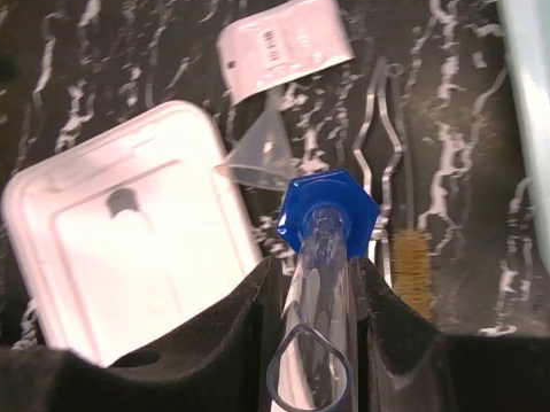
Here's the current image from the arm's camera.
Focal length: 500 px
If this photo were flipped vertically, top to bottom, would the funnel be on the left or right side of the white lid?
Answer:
right
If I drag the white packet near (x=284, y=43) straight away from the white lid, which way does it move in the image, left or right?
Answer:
right
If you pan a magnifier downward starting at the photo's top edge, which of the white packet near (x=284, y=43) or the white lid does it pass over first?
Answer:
the white packet
